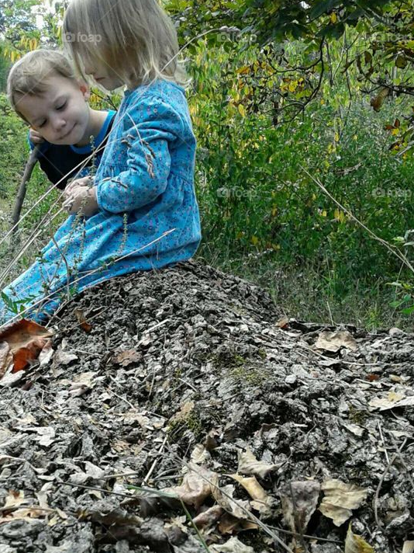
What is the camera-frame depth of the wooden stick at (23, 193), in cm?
128.0
